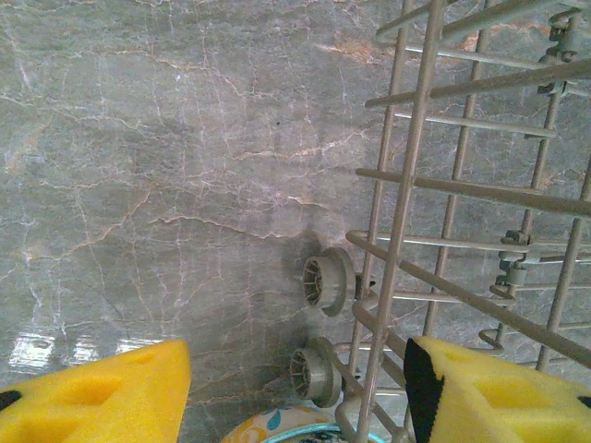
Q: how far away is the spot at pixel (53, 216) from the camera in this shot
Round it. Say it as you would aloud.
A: six inches
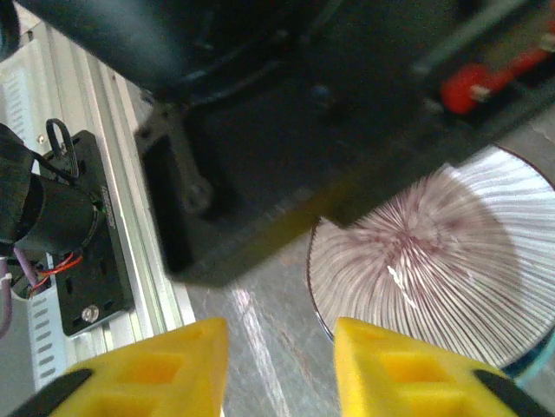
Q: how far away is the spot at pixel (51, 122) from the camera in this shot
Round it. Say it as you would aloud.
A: fourteen inches
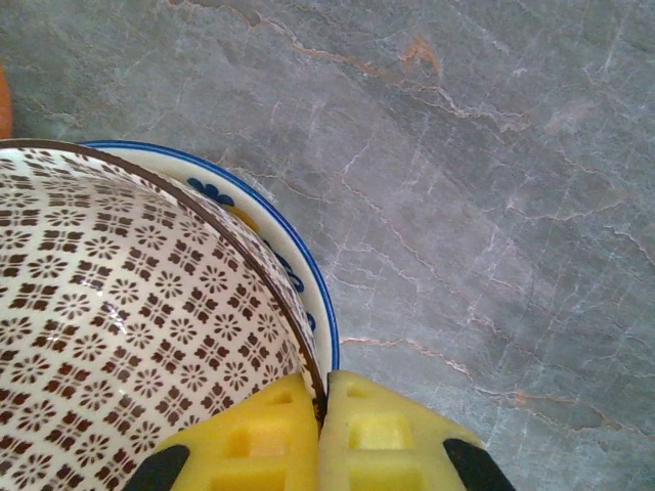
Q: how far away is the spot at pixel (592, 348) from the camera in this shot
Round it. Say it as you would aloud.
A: eight inches
